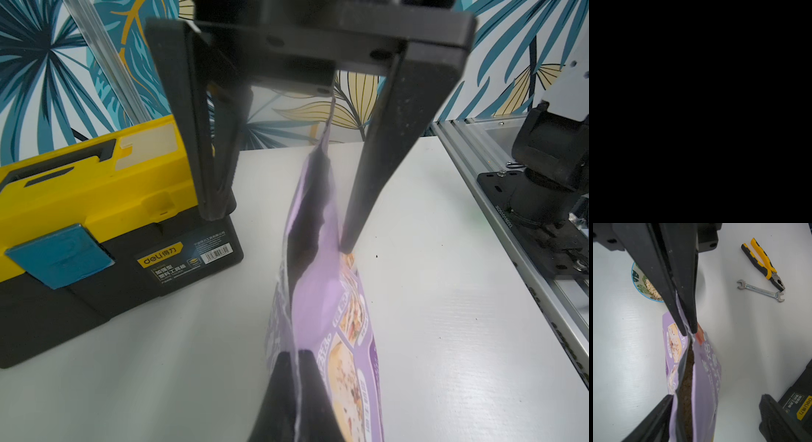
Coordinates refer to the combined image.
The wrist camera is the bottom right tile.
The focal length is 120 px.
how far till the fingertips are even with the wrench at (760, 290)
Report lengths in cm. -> about 30.9 centimetres
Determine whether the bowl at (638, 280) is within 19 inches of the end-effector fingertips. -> yes
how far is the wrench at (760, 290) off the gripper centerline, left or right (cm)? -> right 12.2 centimetres
